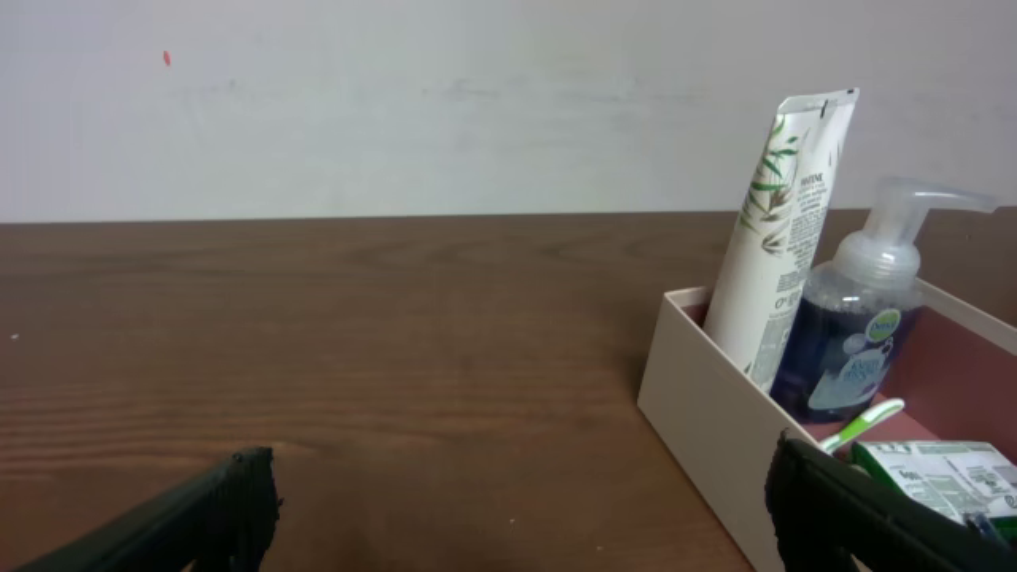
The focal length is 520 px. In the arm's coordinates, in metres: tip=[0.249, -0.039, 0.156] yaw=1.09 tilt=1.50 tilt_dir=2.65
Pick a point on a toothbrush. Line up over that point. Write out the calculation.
Toothbrush: pixel (881, 412)
Spot straight below the gripper: below the picture
Offset right in the picture ≈ 0.271 m
Offset up in the picture ≈ 0.199 m
Picture right, in the arm's axes = (cos(yaw), sin(yaw)) = (cos(1.09), sin(1.09)) = (0.462, 0.887)
Picture up, in the arm's axes = (-sin(yaw), cos(yaw)) = (-0.887, 0.462)
Move = offset right * picture right + offset up * picture up = 0.271 * (0.462, 0.887) + 0.199 * (-0.887, 0.462) = (-0.051, 0.332) m
Goal = tip + move = (0.249, -0.039) + (-0.051, 0.332) = (0.198, 0.293) m
Distance to move = sqrt((-0.051)^2 + 0.332^2) = 0.336 m
Already lined up (within 0.02 m)? 0.336 >= 0.02, so no
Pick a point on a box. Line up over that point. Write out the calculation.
Box: pixel (719, 421)
Spot straight below the gripper: below the picture
Offset right in the picture ≈ 0.119 m
Offset up in the picture ≈ 0.133 m
Picture right, in the arm's axes = (cos(yaw), sin(yaw)) = (cos(1.09), sin(1.09)) = (0.462, 0.887)
Picture up, in the arm's axes = (-sin(yaw), cos(yaw)) = (-0.887, 0.462)
Move = offset right * picture right + offset up * picture up = 0.119 * (0.462, 0.887) + 0.133 * (-0.887, 0.462) = (-0.063, 0.167) m
Goal = tip + move = (0.249, -0.039) + (-0.063, 0.167) = (0.186, 0.128) m
Distance to move = sqrt((-0.063)^2 + 0.167^2) = 0.178 m
Already lined up (within 0.02 m)? 0.178 >= 0.02, so no
